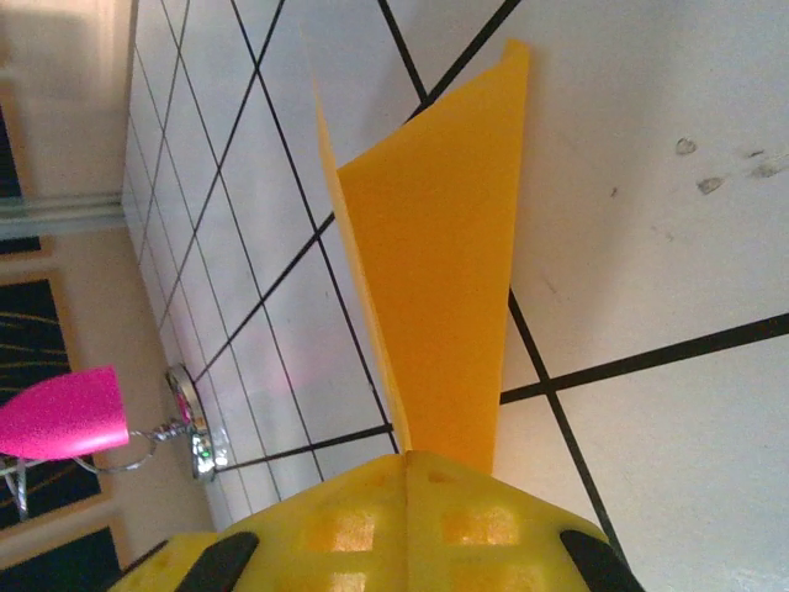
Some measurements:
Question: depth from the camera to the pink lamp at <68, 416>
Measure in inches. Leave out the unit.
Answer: 17.2

